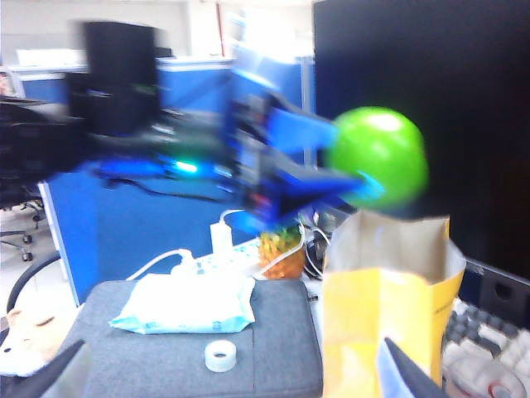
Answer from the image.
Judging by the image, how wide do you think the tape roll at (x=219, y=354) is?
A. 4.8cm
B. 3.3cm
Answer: A
